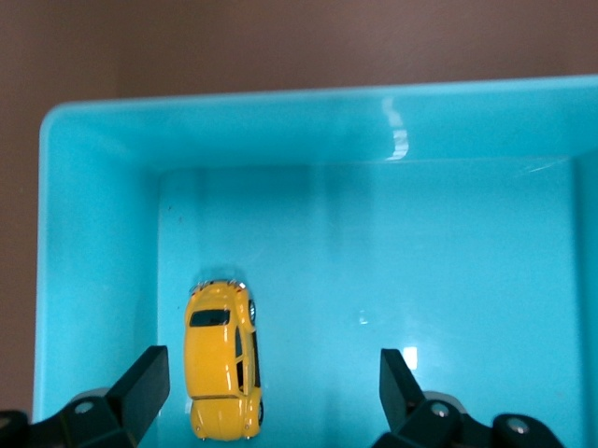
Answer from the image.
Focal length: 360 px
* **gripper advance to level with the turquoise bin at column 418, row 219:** 9.8 centimeters
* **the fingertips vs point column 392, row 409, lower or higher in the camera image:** Higher
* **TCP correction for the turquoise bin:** Right: 9.4 centimeters, up: 5.3 centimeters
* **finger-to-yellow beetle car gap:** 8.1 centimeters
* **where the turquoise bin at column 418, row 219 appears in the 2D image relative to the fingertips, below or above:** Above
